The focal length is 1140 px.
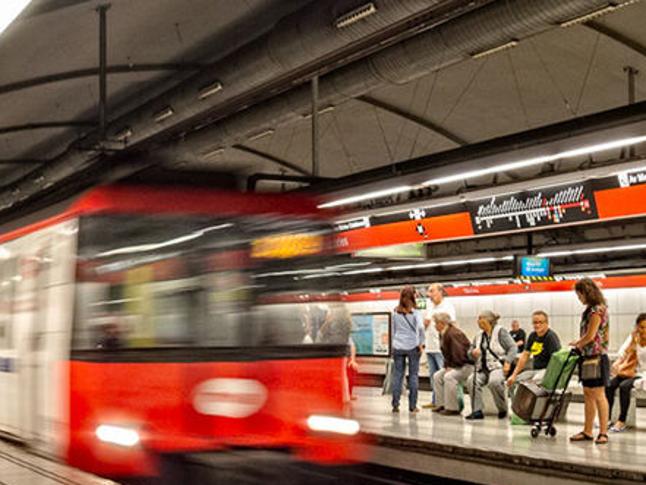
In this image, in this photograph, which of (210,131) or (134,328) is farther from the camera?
(210,131)

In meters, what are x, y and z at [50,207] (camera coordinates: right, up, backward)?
(-2.41, 0.30, -10.36)

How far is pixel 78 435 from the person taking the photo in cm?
917

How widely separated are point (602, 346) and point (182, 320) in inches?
176

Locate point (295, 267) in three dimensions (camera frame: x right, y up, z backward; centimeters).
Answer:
(-23, -21, -968)

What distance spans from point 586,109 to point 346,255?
37.5 feet

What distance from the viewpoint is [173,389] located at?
9.11 m

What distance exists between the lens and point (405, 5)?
1145 cm

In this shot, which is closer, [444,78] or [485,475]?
[485,475]

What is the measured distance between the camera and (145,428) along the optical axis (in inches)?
358

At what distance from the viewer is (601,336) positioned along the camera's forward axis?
36.7 feet

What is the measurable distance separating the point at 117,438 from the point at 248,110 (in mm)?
9688

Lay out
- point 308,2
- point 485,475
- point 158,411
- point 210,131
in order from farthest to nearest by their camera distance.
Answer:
point 210,131 → point 308,2 → point 485,475 → point 158,411

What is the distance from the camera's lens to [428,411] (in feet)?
57.9

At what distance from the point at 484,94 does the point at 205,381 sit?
1231cm

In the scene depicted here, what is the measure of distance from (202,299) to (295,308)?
2.67 feet

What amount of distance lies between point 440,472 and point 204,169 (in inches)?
169

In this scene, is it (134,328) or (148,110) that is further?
(148,110)

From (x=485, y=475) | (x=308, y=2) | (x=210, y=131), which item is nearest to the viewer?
(x=485, y=475)

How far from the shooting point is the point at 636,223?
2666 cm

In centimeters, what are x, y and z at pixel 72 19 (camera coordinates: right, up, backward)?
(-323, 287, -1530)

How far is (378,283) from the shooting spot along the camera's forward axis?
109 feet

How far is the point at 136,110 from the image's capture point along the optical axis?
19849 mm
